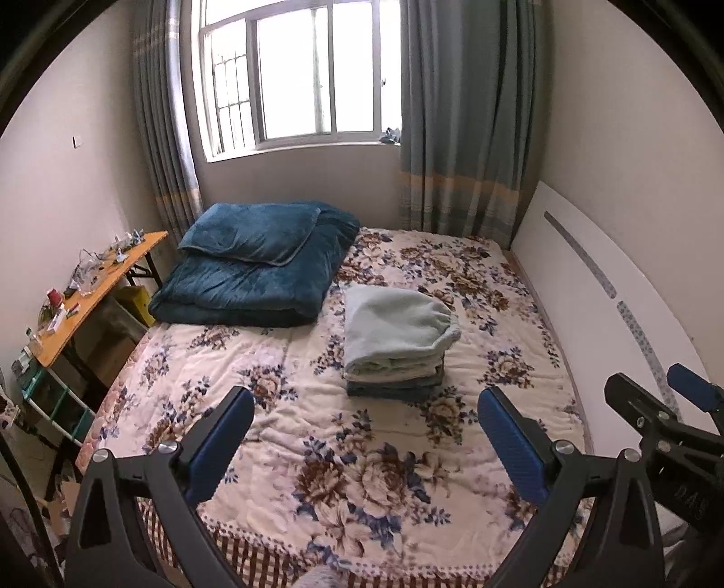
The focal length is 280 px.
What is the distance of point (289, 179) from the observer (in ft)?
5.890

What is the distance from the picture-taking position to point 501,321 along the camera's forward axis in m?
0.982

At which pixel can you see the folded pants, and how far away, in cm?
(398, 335), 75.5 cm

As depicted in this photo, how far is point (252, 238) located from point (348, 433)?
94.6cm

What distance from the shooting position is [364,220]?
6.557ft

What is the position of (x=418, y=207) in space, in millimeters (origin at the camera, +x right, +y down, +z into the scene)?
(388, -634, 1677)

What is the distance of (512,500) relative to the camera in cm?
47.5

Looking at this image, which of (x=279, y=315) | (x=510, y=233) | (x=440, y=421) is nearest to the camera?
(x=440, y=421)

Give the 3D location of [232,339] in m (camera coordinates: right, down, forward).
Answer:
(-0.465, 0.122, 0.941)

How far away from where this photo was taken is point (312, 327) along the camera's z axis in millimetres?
985

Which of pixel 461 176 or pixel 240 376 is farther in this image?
pixel 461 176

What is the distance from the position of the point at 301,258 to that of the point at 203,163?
1361 mm

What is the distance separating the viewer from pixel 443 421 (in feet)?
2.214

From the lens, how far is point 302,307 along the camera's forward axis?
99.8cm

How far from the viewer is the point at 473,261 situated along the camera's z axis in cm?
131.9

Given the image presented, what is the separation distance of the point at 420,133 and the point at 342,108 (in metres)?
0.657

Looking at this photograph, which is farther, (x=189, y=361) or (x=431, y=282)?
(x=431, y=282)

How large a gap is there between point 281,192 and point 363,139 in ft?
2.361
